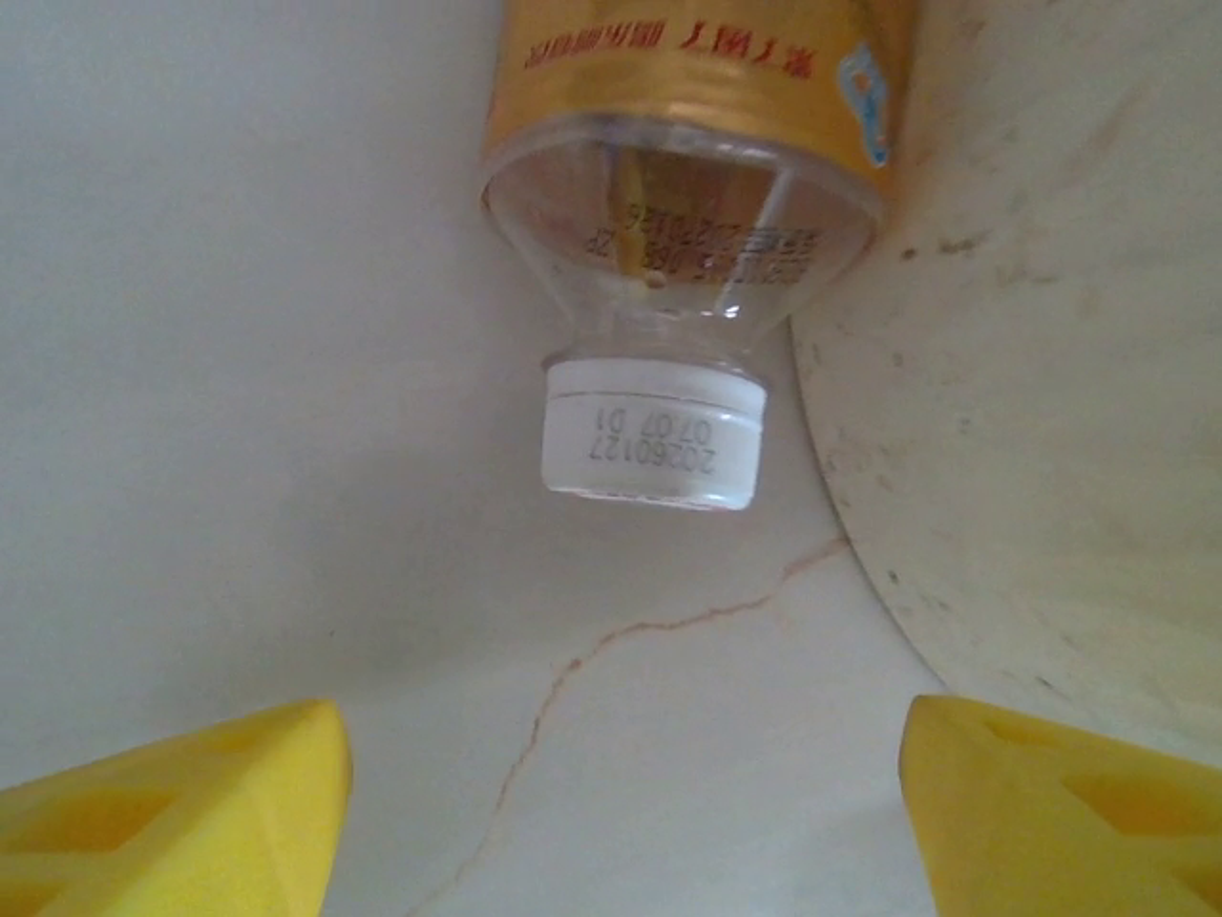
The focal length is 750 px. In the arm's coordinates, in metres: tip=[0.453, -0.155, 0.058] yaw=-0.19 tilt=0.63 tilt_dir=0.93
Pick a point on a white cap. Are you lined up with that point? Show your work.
White cap: pixel (638, 430)
Spot straight below the gripper: (559, 685)
Offset right in the image ≈ 0.000 m
Offset up in the image ≈ 0.038 m
Image right, in the arm's axes = (cos(yaw), sin(yaw)) = (cos(-0.19), sin(-0.19)) = (0.982, -0.189)
Image up, in the arm's axes = (-sin(yaw), cos(yaw)) = (0.189, 0.982)
Move = offset right · image right + offset up · image up = 0.000 · (0.982, -0.189) + 0.038 · (0.189, 0.982) = (0.007, 0.037) m
New position = tip + move = (0.453, -0.155) + (0.007, 0.037) = (0.460, -0.118) m
Length of the move = √(0.007² + 0.037²) = 0.038 m
Lined up (within 0.02 m)? 0.038 ≥ 0.02, so no
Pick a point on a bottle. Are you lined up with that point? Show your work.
Bottle: pixel (690, 153)
Spot straight below the gripper: (559, 685)
Offset right in the image ≈ 0.003 m
Offset up in the image ≈ 0.069 m
Image right, in the arm's axes = (cos(yaw), sin(yaw)) = (cos(-0.19), sin(-0.19)) = (0.982, -0.189)
Image up, in the arm's axes = (-sin(yaw), cos(yaw)) = (0.189, 0.982)
Move = offset right · image right + offset up · image up = 0.003 · (0.982, -0.189) + 0.069 · (0.189, 0.982) = (0.016, 0.067) m
New position = tip + move = (0.453, -0.155) + (0.016, 0.067) = (0.469, -0.088) m
Length of the move = √(0.016² + 0.067²) = 0.069 m
Lined up (within 0.02 m)? 0.069 ≥ 0.02, so no
